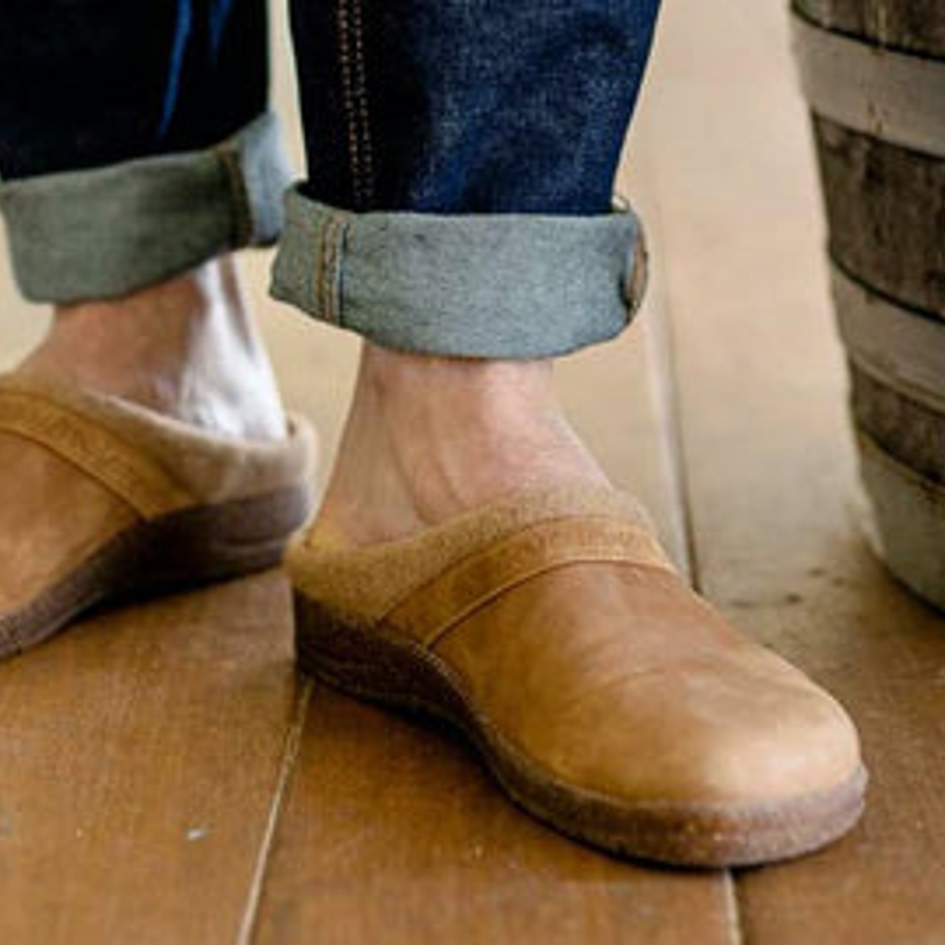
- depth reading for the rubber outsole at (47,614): 1.58 meters.
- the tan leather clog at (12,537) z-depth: 1.57 meters.
